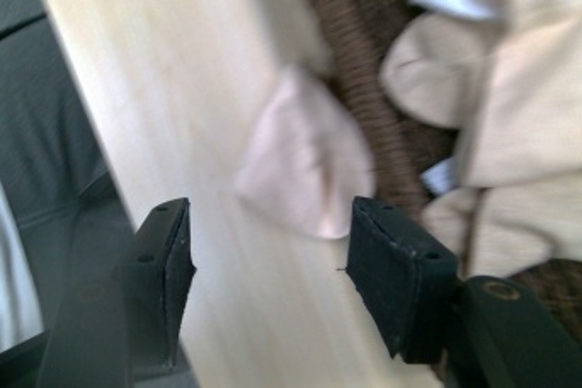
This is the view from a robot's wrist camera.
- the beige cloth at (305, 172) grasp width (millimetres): 86
